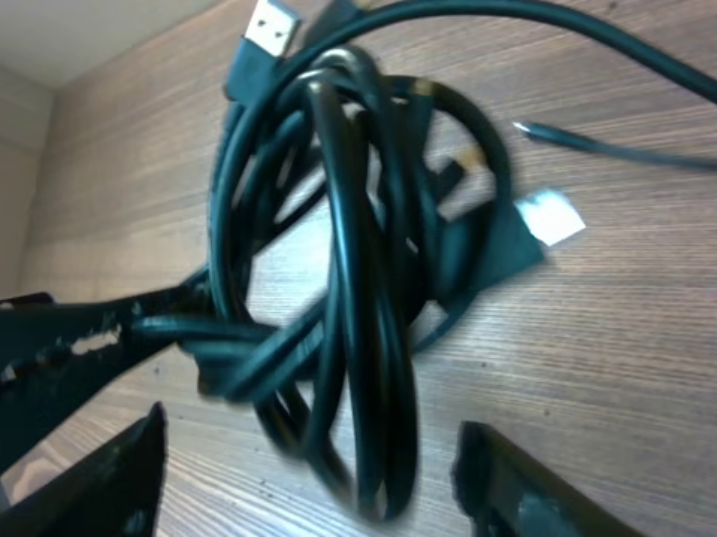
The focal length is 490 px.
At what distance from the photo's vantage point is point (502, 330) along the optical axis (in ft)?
1.03

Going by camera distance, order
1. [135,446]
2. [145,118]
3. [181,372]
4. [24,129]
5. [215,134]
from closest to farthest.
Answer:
[135,446], [181,372], [215,134], [145,118], [24,129]

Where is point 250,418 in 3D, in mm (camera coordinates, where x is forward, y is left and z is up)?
(419, 96, -132)

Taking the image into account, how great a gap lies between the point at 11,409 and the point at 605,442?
280 millimetres

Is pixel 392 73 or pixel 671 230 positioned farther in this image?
pixel 392 73

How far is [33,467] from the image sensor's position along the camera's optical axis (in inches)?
24.27

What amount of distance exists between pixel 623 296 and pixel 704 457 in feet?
0.28

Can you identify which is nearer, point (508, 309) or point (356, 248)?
point (356, 248)

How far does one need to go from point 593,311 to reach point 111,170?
1.985 feet

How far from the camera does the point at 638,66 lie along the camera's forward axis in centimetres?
29.9

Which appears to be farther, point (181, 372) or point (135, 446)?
point (181, 372)

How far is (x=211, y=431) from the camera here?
44.2cm

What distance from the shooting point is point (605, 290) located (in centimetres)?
28.7

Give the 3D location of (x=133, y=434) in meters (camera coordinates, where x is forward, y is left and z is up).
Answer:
(0.079, 0.038, -0.028)

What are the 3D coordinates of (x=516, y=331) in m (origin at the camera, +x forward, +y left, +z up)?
(0.310, -0.097, -0.040)

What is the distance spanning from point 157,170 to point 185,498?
36.8 cm

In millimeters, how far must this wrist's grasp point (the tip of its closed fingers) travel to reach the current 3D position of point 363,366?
20

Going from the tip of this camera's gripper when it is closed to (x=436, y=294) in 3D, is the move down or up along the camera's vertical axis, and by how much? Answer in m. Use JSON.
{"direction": "up", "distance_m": 0.029}

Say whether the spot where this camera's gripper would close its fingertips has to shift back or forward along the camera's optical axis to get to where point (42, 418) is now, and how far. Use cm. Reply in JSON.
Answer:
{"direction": "forward", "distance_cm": 3.5}

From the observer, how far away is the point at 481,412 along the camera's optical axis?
1.027 feet

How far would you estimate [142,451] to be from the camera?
0.259 feet

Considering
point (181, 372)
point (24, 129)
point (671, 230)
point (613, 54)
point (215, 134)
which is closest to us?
point (671, 230)

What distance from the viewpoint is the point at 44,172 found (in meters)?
0.76

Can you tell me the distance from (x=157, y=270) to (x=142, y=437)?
49.3 cm

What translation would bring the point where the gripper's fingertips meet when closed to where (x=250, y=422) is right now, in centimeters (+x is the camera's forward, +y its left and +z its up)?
(32.4, 8.7, -10.1)

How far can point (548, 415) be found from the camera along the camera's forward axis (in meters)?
0.29

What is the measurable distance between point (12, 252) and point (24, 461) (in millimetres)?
330
